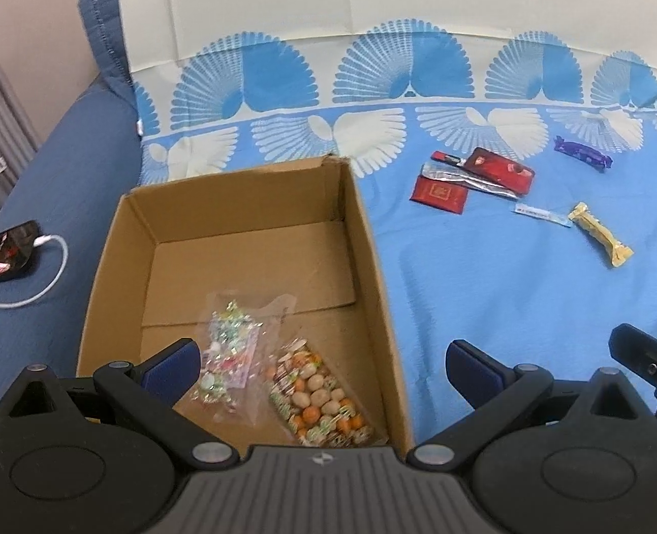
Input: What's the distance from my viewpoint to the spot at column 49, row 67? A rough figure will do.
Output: About 68 cm
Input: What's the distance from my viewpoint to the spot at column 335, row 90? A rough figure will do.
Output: About 61 cm
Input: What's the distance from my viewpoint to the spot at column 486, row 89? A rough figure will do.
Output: About 63 cm
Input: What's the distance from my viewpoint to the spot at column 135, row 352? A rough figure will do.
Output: About 39 cm
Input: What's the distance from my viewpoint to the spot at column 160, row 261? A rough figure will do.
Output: About 48 cm
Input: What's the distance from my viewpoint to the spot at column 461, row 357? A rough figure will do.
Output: About 13 cm
